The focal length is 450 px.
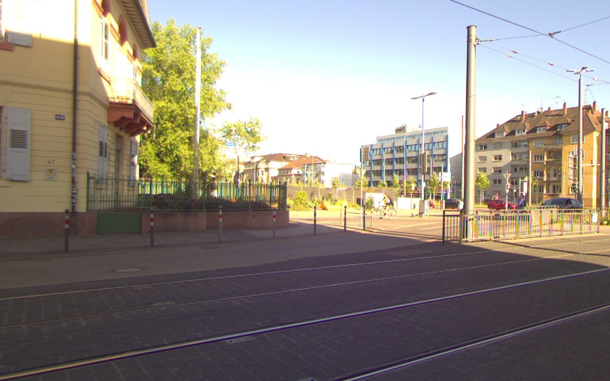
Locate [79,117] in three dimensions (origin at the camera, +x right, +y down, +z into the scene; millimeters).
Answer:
(-6963, -2164, 14464)

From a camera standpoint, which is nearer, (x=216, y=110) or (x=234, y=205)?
(x=234, y=205)

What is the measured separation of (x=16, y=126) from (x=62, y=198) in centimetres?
231

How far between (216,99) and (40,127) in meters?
50.4

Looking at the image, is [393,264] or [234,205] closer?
[393,264]

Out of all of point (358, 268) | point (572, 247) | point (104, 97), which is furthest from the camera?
point (104, 97)

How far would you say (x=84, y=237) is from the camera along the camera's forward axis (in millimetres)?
13035

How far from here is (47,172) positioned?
1408 centimetres

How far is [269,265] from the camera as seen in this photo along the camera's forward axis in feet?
27.6

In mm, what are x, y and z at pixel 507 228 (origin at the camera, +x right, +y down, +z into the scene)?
(8038, 1462, 17063)

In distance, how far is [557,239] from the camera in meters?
13.5

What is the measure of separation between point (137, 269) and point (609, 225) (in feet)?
65.5

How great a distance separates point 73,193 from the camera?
14413mm

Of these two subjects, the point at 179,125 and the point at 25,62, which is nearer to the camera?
the point at 25,62

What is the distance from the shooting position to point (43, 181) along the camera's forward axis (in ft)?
46.1

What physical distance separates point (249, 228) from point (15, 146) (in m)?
7.48

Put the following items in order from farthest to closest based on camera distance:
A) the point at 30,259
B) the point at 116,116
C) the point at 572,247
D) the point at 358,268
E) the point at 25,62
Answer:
the point at 116,116, the point at 25,62, the point at 572,247, the point at 30,259, the point at 358,268

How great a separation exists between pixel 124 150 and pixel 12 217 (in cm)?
750

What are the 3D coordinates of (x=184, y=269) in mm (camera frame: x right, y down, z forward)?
(-2090, 1335, 7998)

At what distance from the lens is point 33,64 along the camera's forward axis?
1391cm

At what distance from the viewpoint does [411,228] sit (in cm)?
1790

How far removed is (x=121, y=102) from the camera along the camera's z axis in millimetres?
16922

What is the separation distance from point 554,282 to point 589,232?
11.1m
